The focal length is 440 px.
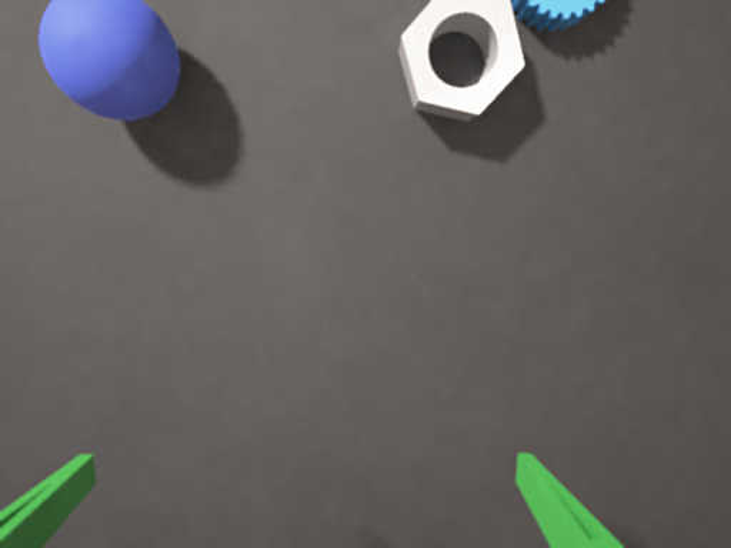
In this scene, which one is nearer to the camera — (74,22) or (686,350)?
(74,22)

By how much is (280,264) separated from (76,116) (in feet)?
0.337

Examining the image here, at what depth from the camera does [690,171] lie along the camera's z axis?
0.595 ft

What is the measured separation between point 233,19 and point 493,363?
0.181 metres

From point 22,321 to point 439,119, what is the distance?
0.206 meters

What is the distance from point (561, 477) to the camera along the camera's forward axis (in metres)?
0.212

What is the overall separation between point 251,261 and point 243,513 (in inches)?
5.04

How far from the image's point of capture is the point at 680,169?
0.595ft

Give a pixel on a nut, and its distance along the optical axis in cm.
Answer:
(484, 32), 16.1 cm

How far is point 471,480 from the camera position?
213 millimetres

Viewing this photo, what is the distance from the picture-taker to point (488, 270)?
0.191 m

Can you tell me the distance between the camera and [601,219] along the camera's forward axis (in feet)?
0.610

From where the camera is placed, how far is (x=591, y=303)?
0.636 feet

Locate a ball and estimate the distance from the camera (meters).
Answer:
(110, 56), 0.138 meters

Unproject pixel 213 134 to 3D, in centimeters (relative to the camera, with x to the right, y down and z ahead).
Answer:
(-6.3, -5.8, 18.2)

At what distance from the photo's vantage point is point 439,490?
215 mm

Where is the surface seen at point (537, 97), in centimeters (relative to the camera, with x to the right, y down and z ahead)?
(6.9, -7.1, 17.6)

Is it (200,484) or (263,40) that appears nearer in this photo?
(263,40)

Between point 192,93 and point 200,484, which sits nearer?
point 192,93
